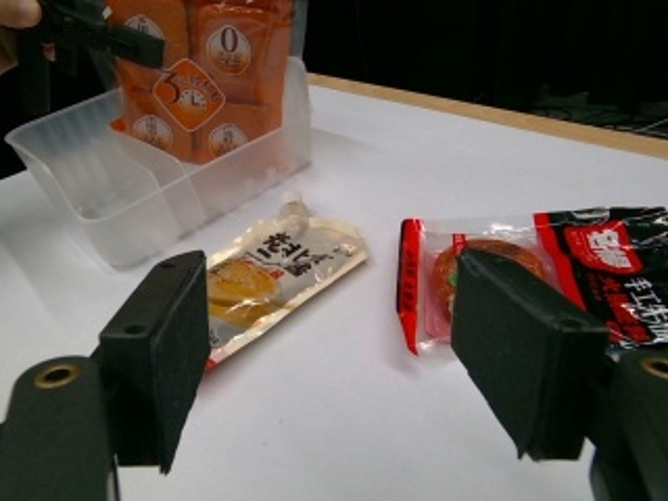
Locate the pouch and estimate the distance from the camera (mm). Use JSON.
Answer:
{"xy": [274, 272], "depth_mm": 291}

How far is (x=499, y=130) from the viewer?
1.457 feet

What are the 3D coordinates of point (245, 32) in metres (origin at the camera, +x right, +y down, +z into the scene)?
(-0.073, -0.178, 0.364)

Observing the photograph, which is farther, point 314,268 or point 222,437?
point 314,268

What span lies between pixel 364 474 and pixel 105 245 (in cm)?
23.7

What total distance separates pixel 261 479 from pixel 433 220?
0.714 feet

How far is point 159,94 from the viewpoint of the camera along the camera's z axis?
38.6 centimetres

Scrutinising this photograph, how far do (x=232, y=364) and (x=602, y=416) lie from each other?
0.21 metres

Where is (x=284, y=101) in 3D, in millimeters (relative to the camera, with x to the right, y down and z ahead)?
(-45, -136, 411)

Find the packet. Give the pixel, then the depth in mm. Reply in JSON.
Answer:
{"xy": [573, 268], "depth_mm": 261}

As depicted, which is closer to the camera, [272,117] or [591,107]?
[272,117]

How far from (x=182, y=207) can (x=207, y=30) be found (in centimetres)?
14.8

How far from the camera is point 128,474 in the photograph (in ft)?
0.69

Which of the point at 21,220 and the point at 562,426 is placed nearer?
the point at 562,426

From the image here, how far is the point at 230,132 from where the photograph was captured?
40.7 centimetres

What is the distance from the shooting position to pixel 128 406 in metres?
0.07

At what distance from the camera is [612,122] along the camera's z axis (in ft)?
6.14

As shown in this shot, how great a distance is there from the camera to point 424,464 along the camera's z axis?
8.03 inches

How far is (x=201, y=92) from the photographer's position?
1.269 feet
